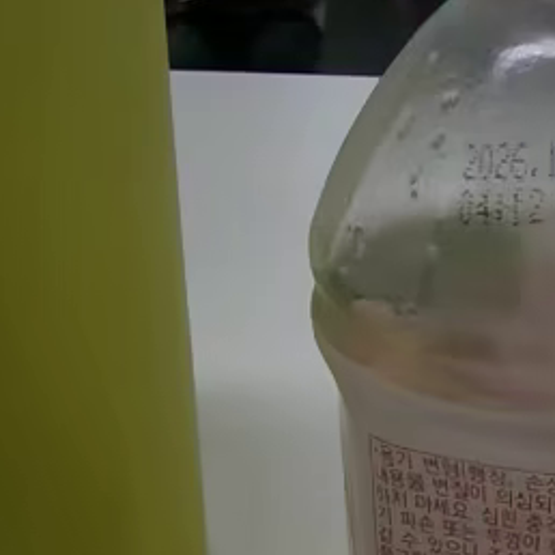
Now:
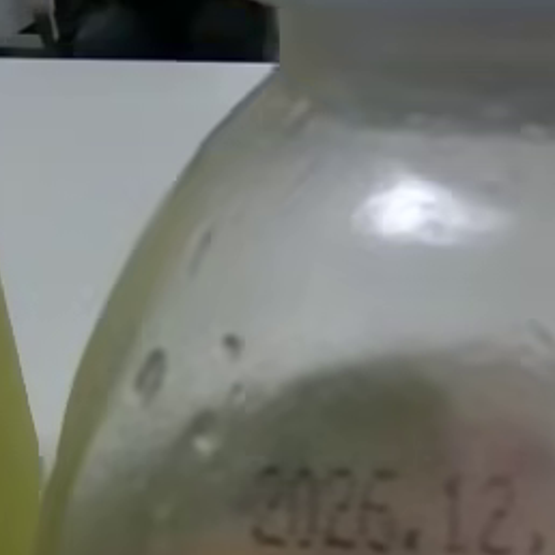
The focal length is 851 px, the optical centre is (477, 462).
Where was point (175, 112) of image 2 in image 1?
[250, 115]
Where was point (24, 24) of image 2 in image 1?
hidden
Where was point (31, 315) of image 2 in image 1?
hidden
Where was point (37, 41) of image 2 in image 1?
hidden
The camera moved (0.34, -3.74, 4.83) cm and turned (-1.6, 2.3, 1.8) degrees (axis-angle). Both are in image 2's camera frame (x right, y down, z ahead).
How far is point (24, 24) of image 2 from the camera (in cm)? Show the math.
Match in image 1: hidden, so can't triangulate
Estimated depth ≈ 214.7 cm
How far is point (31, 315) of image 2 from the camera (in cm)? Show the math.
Match in image 1: hidden, so can't triangulate
Estimated depth ≈ 39.1 cm
